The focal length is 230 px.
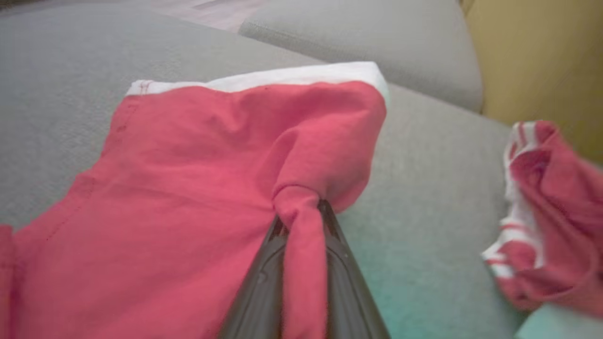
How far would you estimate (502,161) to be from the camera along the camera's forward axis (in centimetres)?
20.8

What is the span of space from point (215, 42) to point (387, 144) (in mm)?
255

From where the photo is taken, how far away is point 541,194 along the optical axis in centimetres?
13.6

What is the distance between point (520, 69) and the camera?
39.2 cm

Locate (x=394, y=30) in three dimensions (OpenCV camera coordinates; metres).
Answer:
(0.201, -0.343, 0.496)

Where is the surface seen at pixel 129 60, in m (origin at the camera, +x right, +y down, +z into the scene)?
(-0.178, -0.132, 0.232)

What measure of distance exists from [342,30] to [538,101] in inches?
14.55

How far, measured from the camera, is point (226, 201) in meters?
0.10

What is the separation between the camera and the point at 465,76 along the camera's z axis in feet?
1.51

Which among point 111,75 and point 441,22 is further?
point 441,22

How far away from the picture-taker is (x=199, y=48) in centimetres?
27.4

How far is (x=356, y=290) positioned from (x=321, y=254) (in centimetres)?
1.4

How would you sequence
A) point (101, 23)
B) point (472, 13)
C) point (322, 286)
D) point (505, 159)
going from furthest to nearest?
point (472, 13)
point (101, 23)
point (505, 159)
point (322, 286)

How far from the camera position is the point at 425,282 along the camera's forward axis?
125 mm

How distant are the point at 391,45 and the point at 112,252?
1.779ft

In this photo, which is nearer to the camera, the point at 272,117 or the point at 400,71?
the point at 272,117

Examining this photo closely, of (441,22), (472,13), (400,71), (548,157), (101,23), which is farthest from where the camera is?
(472,13)

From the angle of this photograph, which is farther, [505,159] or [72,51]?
[72,51]

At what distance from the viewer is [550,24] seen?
0.35m

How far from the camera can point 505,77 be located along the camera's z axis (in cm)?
42.8

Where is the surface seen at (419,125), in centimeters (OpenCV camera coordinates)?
(11.5, -6.3, 22.7)

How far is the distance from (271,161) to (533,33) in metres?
0.58

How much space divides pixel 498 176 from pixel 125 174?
26.4 cm
